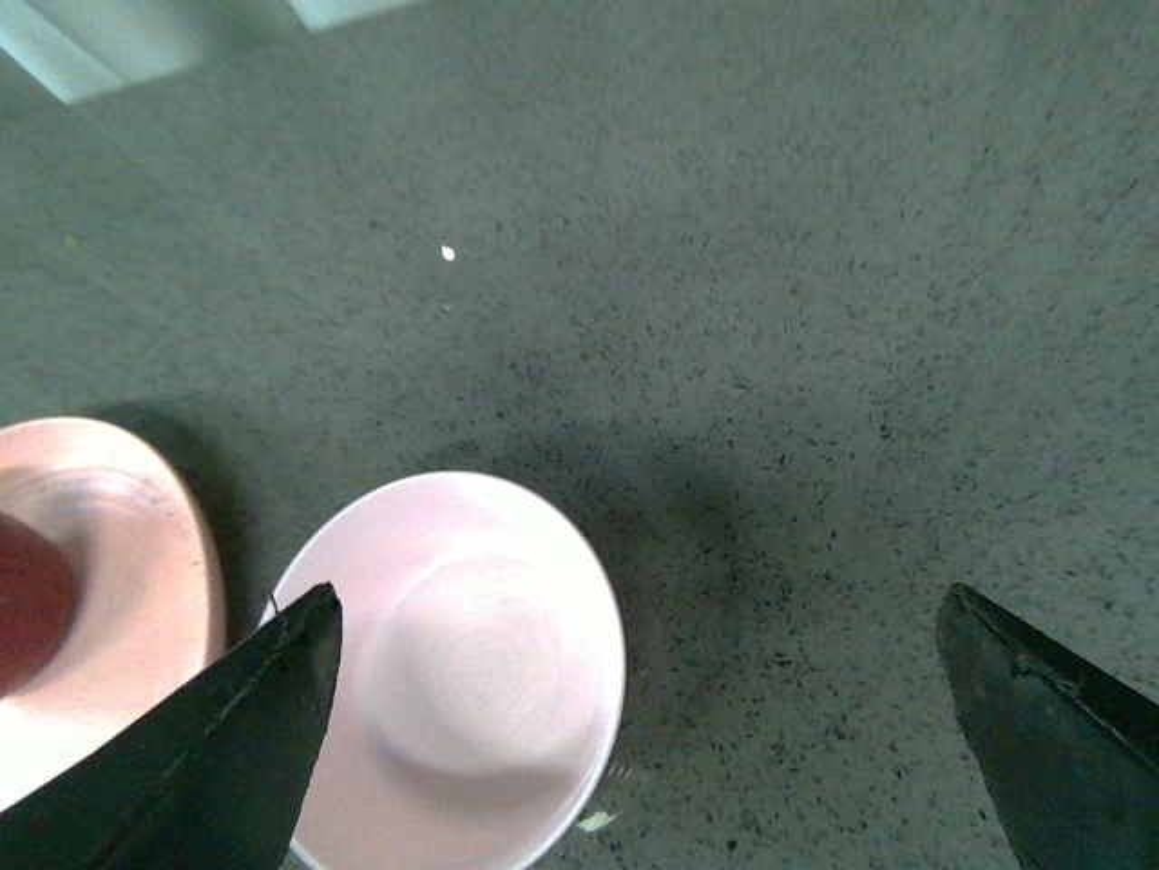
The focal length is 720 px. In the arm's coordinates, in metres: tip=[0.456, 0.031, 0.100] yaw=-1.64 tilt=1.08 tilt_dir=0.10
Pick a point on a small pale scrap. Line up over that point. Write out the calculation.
Small pale scrap: pixel (598, 820)
Where the gripper would land: (740, 746)
Offset right in the image ≈ -0.045 m
Offset up in the image ≈ -0.019 m
Image right, in the arm's axes = (cos(yaw), sin(yaw)) = (cos(-1.64), sin(-1.64)) = (-0.069, -0.998)
Image up, in the arm's axes = (-sin(yaw), cos(yaw)) = (0.998, -0.069)
Move = offset right * image right + offset up * image up = -0.045 * (-0.069, -0.998) + (-0.019) * (0.998, -0.069) = (-0.016, 0.046) m
New position = tip + move = (0.456, 0.031) + (-0.016, 0.046) = (0.440, 0.077) m
Length of the move = sqrt((-0.016)^2 + 0.046^2) = 0.049 m
Lined up already (within 0.02 m)? 0.049 >= 0.02, so no
